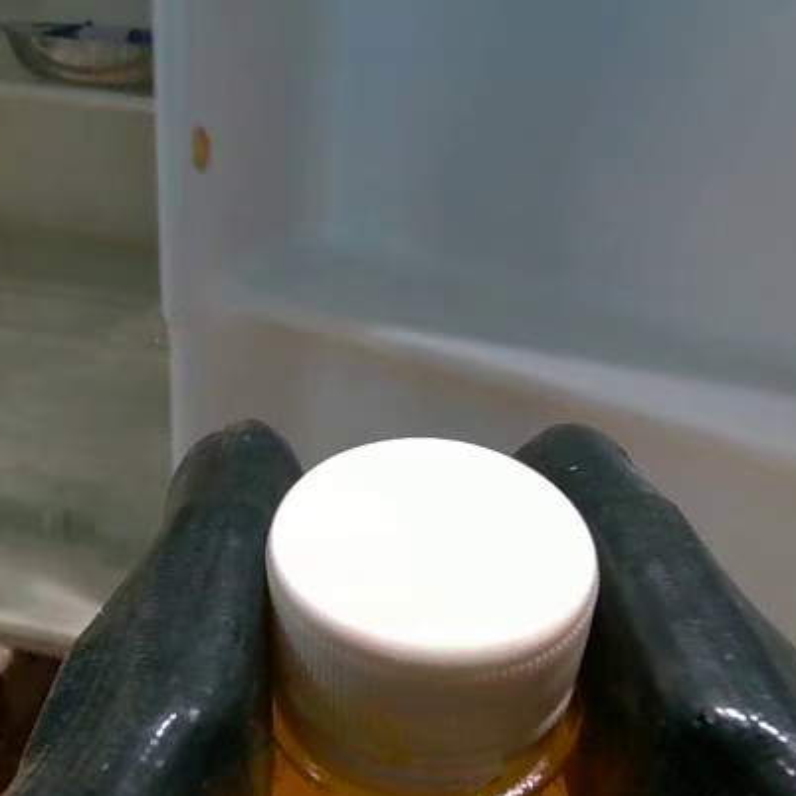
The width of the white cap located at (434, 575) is 0.025 m.
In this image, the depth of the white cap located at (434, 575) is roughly 0.063 m.
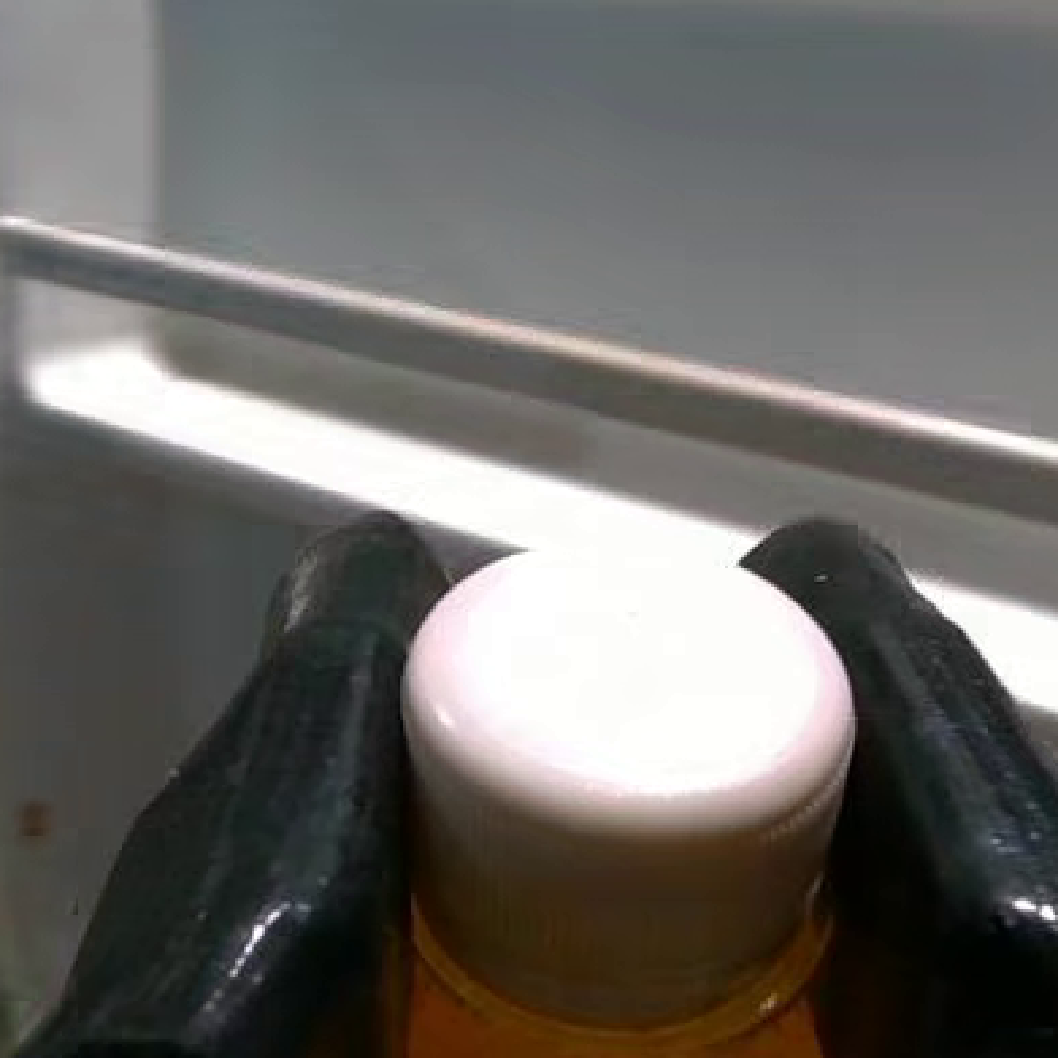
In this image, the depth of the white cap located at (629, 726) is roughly 0.064 m.
